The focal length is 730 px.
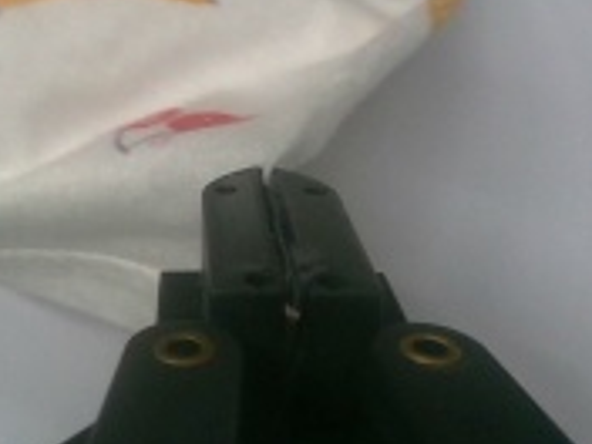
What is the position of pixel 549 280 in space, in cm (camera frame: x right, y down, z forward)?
(5.9, 1.4, 18.2)

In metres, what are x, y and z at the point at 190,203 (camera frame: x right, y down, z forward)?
(-0.019, -0.003, 0.128)

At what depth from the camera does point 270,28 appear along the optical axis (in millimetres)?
140

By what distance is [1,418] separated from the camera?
17.4 cm

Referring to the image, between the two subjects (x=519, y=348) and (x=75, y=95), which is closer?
(x=75, y=95)

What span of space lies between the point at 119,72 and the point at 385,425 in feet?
0.306

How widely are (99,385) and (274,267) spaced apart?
0.360 ft

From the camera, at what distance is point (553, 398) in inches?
6.63

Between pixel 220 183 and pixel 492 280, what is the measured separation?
99mm

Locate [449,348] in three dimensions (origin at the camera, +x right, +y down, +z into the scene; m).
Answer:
(0.015, 0.012, 0.076)

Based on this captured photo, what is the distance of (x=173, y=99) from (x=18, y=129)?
0.031 m

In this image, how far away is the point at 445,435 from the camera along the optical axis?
0.209 ft

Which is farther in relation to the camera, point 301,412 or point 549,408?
point 549,408

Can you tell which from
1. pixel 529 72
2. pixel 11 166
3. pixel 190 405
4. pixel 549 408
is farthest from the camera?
pixel 529 72

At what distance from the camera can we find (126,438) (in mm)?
60

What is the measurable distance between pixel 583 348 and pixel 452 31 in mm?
101

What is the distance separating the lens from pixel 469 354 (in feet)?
0.246

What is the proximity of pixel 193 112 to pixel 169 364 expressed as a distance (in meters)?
0.072

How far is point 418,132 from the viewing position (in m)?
0.208

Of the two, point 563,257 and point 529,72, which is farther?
point 529,72

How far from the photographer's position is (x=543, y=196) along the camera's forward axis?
0.638 ft

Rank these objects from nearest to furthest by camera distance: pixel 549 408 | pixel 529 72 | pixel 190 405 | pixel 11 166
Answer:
1. pixel 190 405
2. pixel 11 166
3. pixel 549 408
4. pixel 529 72

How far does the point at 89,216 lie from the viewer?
5.11 inches
